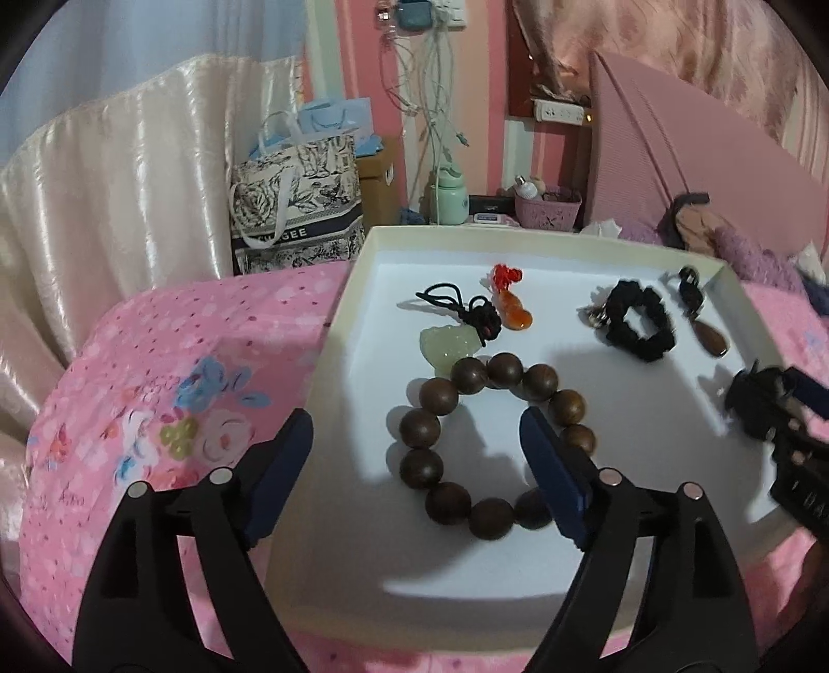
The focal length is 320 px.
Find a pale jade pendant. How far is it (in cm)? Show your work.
Position in the image: (447, 344)
Opposite edges: (426, 358), (470, 325)
Size in pixels = sqrt((470 - 426)**2 + (358 - 325)**2) = 55 px
Real size ~ 3.2 cm
Depth = focal length * real size / size in pixels = 320 * 3.2 / 55 = 18.6 cm
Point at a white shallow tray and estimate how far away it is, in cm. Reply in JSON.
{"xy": [361, 566], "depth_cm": 10.9}
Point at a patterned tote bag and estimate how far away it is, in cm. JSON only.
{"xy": [295, 197], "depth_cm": 49.2}
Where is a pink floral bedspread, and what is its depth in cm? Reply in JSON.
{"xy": [182, 393], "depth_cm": 14.9}
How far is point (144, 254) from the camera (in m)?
0.312
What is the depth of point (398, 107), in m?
0.724
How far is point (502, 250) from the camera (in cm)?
22.3
